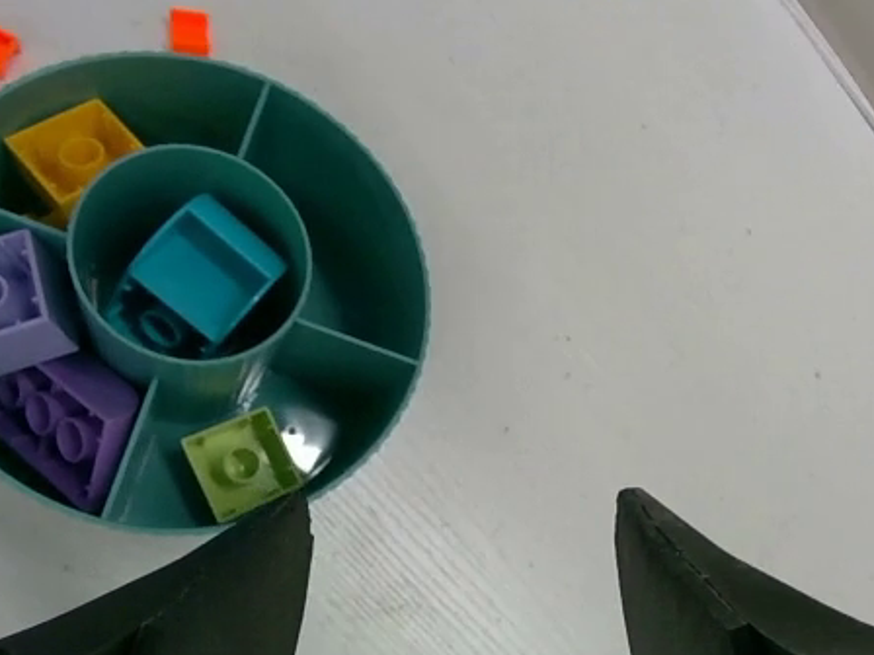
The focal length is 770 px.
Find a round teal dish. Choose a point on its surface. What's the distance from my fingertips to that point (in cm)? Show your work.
Where the fingertips would meet: pixel (462, 509), depth ≈ 14.9 cm
Round teal dish: pixel (326, 353), depth ≈ 25.7 cm
Ahead = object depth - fingertip depth = 25.7 - 14.9 = 10.8 cm
Right of the fingertips ≈ -4.9 cm
Down from the fingertips ≈ -3.8 cm
Distance = √(ahead² + right² + down²) = √(10.8² + (-4.9)² + (-3.8)²) = 12.5 cm
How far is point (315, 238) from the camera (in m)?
0.285
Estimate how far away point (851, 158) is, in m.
0.497
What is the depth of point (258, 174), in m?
0.216
